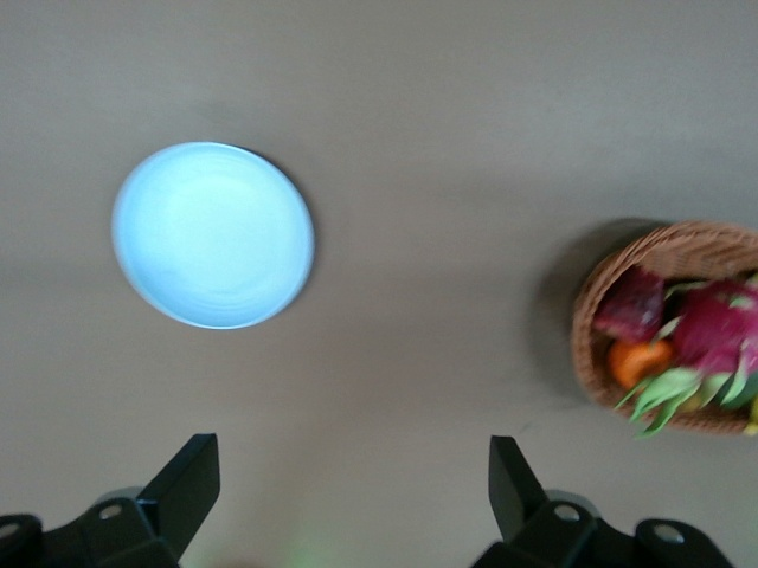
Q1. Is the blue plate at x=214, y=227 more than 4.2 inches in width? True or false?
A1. true

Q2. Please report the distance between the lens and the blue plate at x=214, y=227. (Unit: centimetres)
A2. It's roughly 49.3 centimetres from the lens.

